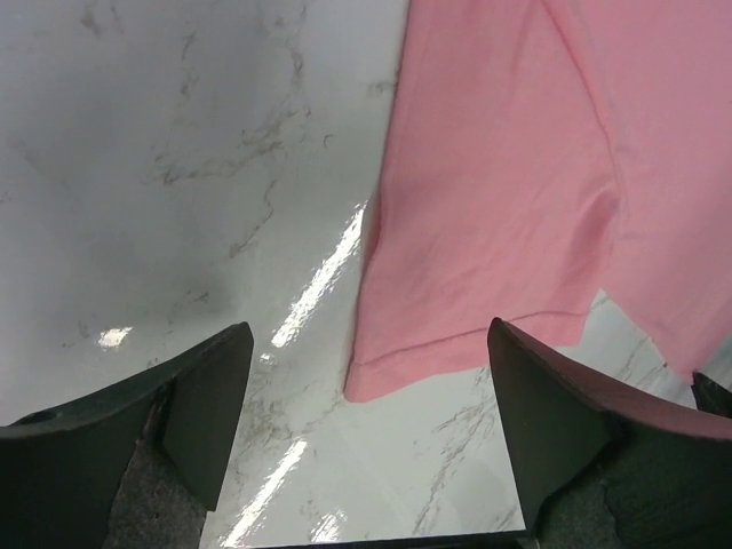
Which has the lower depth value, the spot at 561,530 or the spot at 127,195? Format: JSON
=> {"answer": "spot at 561,530"}
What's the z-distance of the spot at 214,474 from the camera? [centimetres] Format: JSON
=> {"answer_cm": 11.4}
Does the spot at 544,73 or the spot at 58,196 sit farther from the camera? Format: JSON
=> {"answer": "spot at 544,73"}
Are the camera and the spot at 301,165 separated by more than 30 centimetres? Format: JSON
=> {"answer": false}
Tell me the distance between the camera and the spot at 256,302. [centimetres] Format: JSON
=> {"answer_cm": 16.0}
